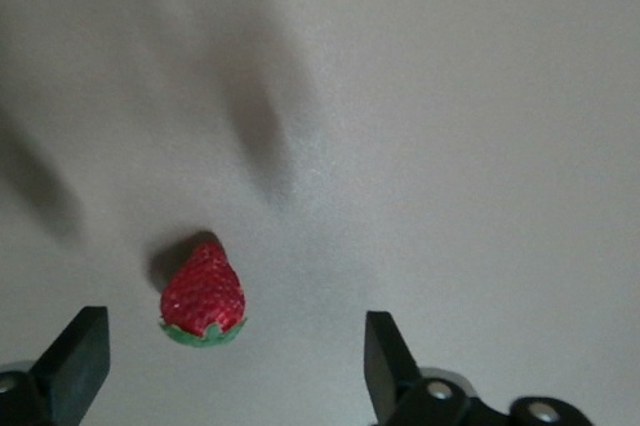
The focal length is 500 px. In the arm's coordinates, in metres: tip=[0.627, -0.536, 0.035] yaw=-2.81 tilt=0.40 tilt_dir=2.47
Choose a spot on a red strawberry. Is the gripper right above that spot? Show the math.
Red strawberry: pixel (203, 298)
Spot straight below the gripper: (230, 314)
Error right in the picture ≈ -0.008 m
Error up in the picture ≈ 0.006 m
Picture right, in the arm's axes = (cos(yaw), sin(yaw)) = (cos(-2.81), sin(-2.81)) = (-0.946, -0.326)
Picture up, in the arm's axes = (-sin(yaw), cos(yaw)) = (0.326, -0.946)
Move = error right · picture right + error up · picture up = -0.008 · (-0.946, -0.326) + 0.006 · (0.326, -0.946) = (0.010, -0.003) m
Goal = tip + move = (0.627, -0.536) + (0.010, -0.003) = (0.637, -0.539) m
Distance to move = √(0.010² + (-0.003)²) = 0.010 m
Lined up (within 0.02 m)? 0.010 < 0.02, so yes
